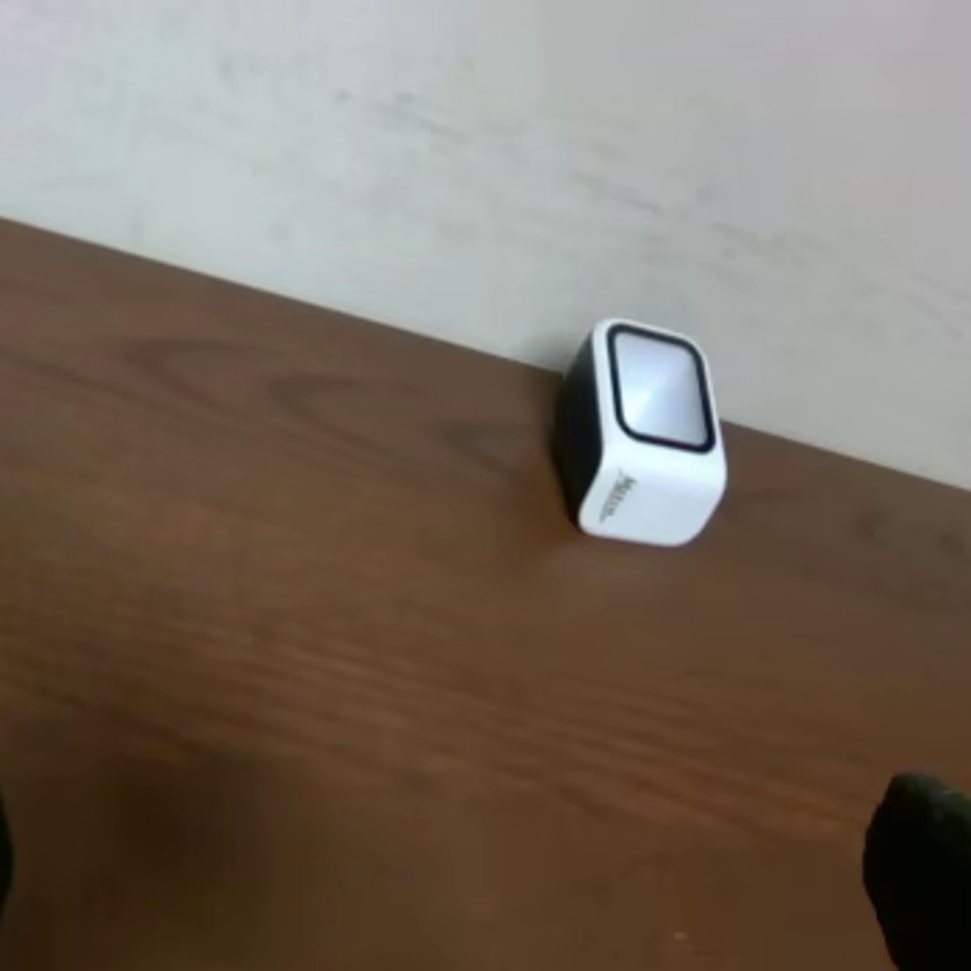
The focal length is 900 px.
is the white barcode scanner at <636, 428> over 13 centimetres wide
Nope
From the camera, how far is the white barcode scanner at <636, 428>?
It's 21.1 inches away.
